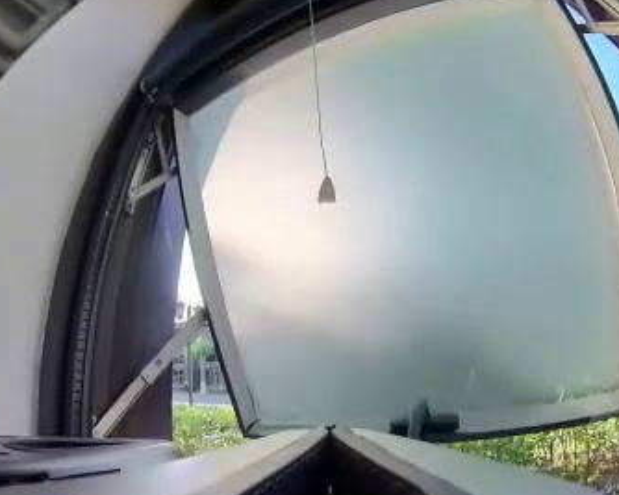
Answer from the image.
How far into the scene is the point at x=249, y=110, counting from the camera? -> 0.565 m
How far would I have to move to get from the point at x=317, y=84 to the point at x=445, y=243 in a straight line? -> 0.374 m
Not the pixel distance, the real one: how far is the point at x=86, y=392 from the point at x=488, y=47? -> 0.817 m
From where this photo was taken, how far away is the point at x=384, y=247? -> 0.451 m
Distance of the point at x=277, y=219 from the lens? -> 0.536 m
Give the depth of the point at x=86, y=392 relative to the camera. -> 0.307 m
